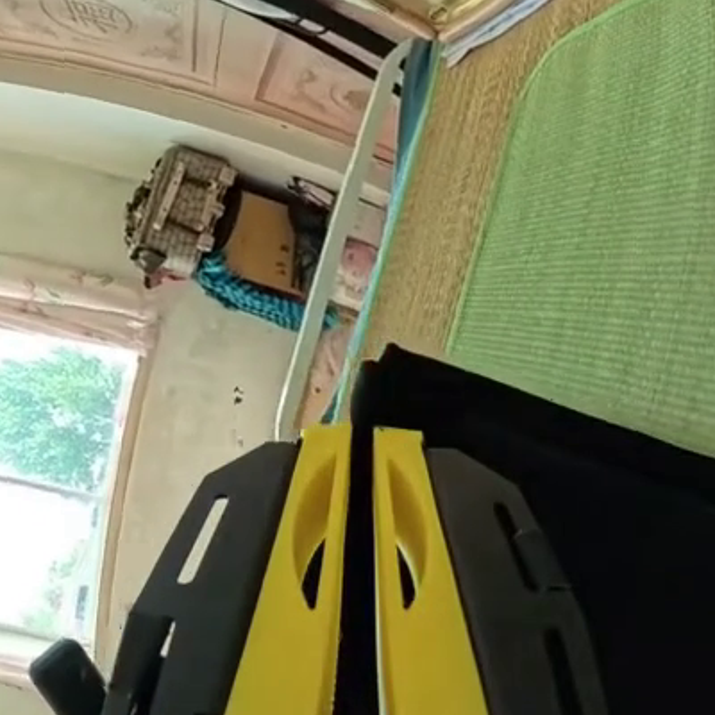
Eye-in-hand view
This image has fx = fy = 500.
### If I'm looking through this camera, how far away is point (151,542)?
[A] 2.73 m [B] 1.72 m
[A] 2.73 m

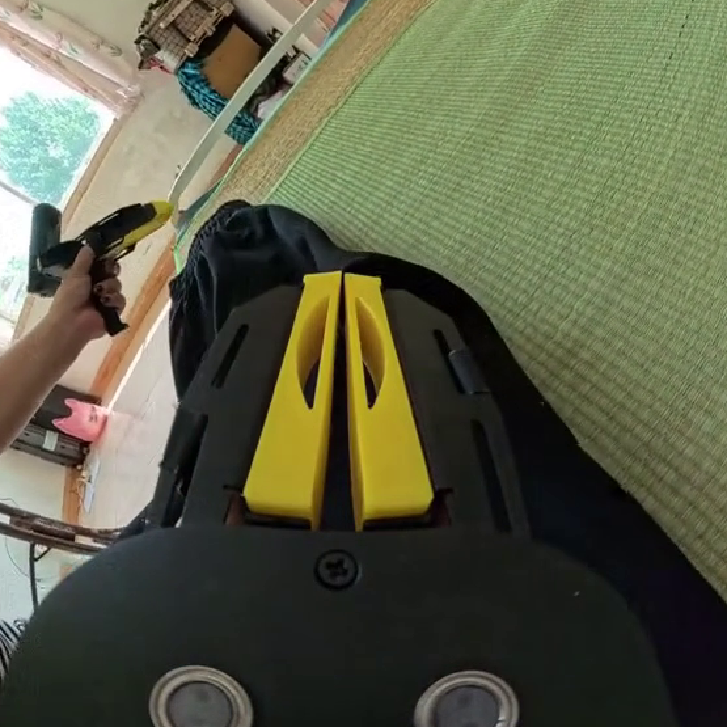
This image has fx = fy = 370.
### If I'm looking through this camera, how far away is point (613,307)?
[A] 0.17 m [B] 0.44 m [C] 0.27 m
[A] 0.17 m

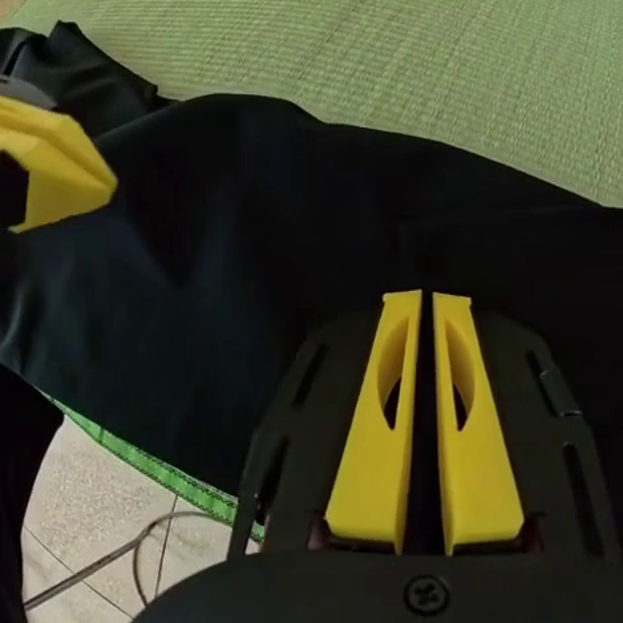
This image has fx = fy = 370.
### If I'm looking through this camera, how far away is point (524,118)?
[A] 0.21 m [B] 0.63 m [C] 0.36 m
[A] 0.21 m

